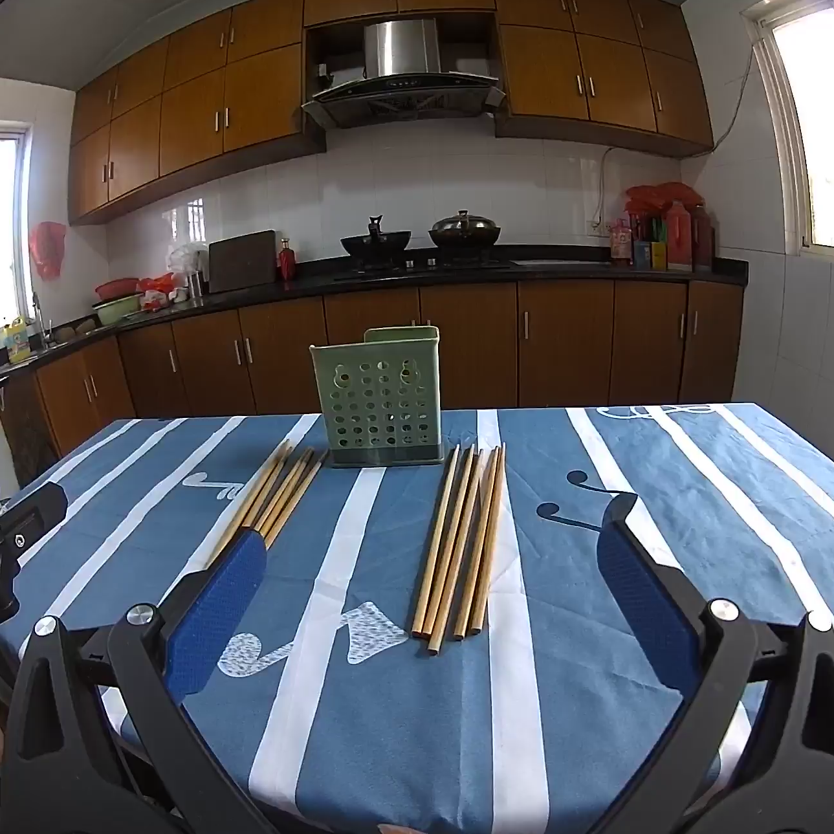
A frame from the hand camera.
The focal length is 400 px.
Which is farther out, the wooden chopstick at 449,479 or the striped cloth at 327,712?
wooden chopstick
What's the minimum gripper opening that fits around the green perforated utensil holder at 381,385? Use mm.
123
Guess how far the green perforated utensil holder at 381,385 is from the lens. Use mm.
399
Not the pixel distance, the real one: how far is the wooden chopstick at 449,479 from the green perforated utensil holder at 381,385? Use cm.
11.5
